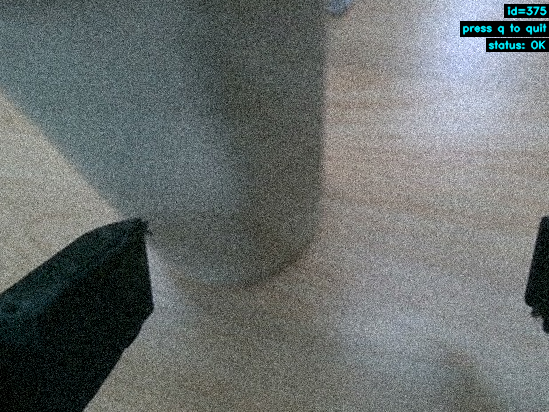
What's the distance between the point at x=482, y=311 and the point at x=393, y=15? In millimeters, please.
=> 189 millimetres
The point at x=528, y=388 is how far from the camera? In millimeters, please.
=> 107 millimetres
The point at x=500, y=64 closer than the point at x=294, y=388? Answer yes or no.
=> no
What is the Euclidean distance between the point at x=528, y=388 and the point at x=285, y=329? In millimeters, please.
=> 76 millimetres
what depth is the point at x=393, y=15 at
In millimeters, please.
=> 233 millimetres
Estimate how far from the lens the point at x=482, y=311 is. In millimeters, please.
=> 122 millimetres
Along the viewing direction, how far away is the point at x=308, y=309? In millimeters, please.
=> 133 millimetres
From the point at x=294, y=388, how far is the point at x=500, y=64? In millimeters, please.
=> 186 millimetres
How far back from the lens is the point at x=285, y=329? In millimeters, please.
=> 130 millimetres
